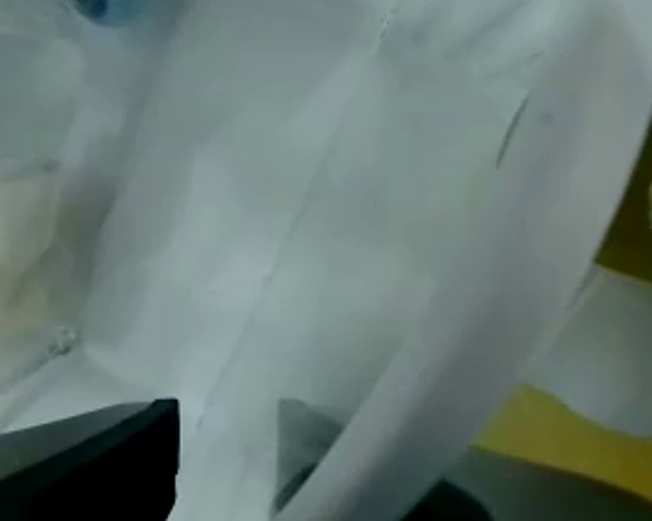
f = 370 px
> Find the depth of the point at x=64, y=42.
14.8 cm.
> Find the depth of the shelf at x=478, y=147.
29.1 cm.
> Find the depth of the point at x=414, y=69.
27.7 cm.
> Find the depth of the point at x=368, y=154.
29.5 cm.
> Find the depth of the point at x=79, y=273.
29.2 cm.
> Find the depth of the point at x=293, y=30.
26.7 cm.
